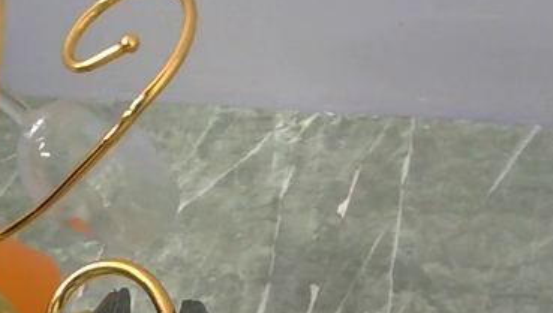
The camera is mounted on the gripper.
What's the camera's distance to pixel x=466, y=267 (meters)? I'd estimate 0.478 meters.
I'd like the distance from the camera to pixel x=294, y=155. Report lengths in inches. Looks like 23.1 inches.
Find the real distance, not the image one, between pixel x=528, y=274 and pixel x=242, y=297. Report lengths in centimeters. The distance is about 21.0 centimeters.
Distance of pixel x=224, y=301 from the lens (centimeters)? Close to 53.0 centimeters.
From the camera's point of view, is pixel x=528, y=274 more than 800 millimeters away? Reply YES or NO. NO
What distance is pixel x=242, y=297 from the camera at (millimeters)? Maybe 527 millimeters.
